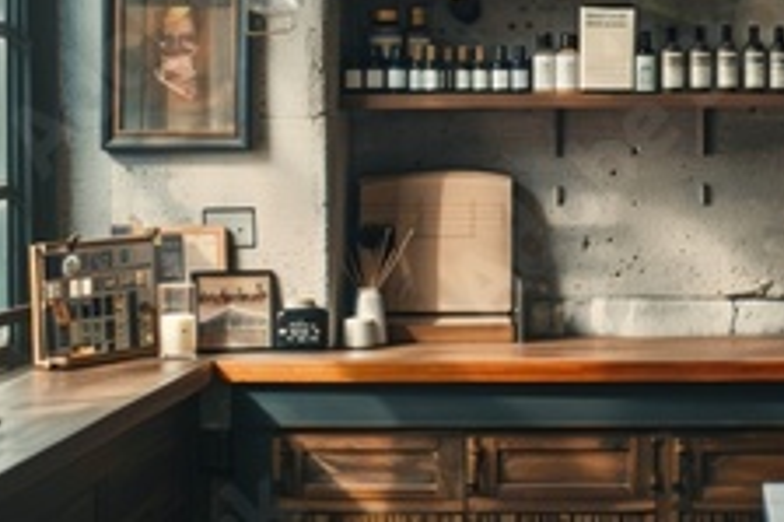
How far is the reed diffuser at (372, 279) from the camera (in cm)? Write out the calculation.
Edges: (388, 225), (357, 348)
True span ≈ 38.0 cm
Span in pixels = √((388 − 357)² + (348 − 225)²) = 127 px
Focal length ≈ 2220 px
Depth = focal length × true span / span in pixels = 2220 × 38.0 / 127 = 664.3 cm
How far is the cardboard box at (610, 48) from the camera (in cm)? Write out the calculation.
Edges: (607, 4), (607, 92)
True span ≈ 26.3 cm
Span in pixels = 92 − 4 = 88 px
Depth = focal length × true span / span in pixels = 2220 × 26.3 / 88 = 663.5 cm
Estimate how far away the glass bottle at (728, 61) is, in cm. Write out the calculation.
Edges: (728, 24), (728, 90)
True span ≈ 19.8 cm
Span in pixels = 90 − 24 = 66 px
Depth = focal length × true span / span in pixels = 2220 × 19.8 / 66 = 666.0 cm
